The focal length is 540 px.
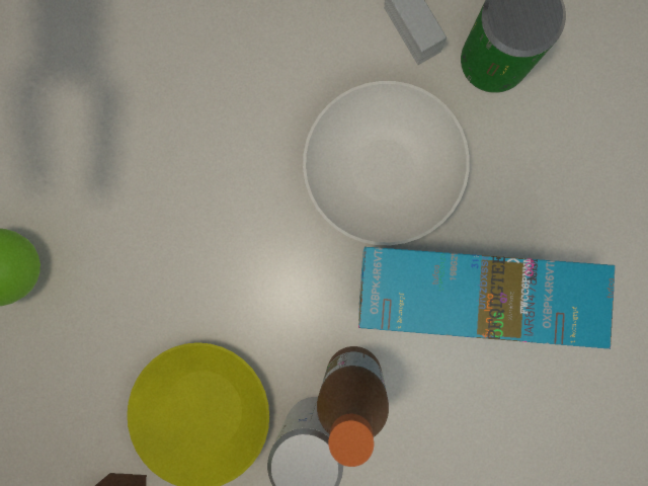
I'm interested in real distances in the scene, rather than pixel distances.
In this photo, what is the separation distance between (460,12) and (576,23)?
0.125 metres

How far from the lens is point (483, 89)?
0.584m

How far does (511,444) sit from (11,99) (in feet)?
2.221

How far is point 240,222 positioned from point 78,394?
0.867 ft

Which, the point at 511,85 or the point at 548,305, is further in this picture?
the point at 511,85

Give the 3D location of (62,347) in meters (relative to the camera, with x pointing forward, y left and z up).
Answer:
(0.609, 0.294, -0.118)

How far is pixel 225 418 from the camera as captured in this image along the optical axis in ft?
1.937

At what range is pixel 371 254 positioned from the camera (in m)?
0.434

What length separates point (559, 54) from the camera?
58.8cm

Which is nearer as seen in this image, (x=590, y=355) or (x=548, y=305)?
(x=548, y=305)

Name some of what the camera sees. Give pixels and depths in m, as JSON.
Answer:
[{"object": "bottle", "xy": [352, 404], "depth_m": 0.398}, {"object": "box", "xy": [487, 297], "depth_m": 0.427}, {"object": "bowl", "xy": [386, 163], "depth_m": 0.591}, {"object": "plate", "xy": [197, 415], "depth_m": 0.592}]

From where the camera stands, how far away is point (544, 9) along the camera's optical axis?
18.96 inches

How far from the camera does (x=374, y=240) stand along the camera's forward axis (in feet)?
1.798

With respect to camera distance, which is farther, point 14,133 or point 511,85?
point 14,133

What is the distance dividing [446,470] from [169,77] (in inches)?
20.77

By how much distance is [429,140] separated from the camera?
57.9 cm

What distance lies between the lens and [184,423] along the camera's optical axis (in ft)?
1.945

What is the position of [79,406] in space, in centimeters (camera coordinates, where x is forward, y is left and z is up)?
(60.5, 27.3, -18.2)
